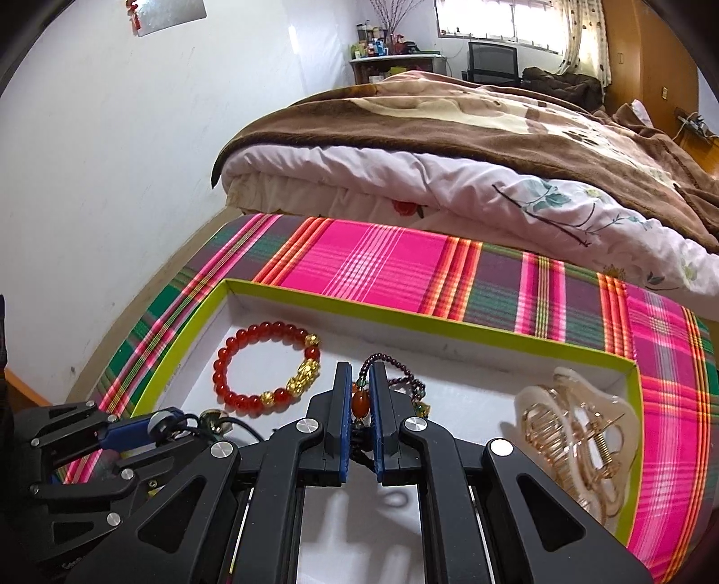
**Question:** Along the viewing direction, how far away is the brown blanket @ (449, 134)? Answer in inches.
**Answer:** It's 20.0 inches away.

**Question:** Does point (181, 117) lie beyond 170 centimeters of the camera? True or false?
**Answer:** False.

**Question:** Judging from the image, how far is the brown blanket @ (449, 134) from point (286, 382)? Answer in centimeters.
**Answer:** Estimated: 59.8 centimeters.

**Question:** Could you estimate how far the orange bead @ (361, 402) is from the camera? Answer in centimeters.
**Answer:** I'd say 10.9 centimeters.

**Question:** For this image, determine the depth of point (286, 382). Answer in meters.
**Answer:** 0.160 meters, roughly.

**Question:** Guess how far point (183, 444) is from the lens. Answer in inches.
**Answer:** The camera is 4.2 inches from point (183, 444).

